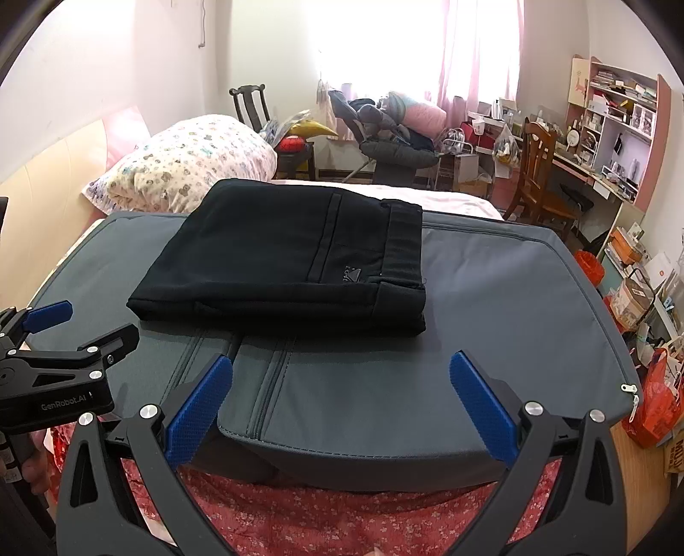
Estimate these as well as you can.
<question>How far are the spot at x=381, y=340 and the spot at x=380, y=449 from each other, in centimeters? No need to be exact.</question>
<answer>11 cm</answer>
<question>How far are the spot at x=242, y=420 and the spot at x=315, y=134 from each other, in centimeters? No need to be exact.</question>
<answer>204 cm</answer>
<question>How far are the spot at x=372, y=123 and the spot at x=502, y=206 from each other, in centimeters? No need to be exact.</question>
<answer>133 cm</answer>
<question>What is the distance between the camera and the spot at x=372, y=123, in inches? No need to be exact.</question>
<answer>53 in</answer>
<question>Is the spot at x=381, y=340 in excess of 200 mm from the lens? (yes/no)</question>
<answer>yes</answer>
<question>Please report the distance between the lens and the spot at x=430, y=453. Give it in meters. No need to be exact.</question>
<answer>0.16 m</answer>
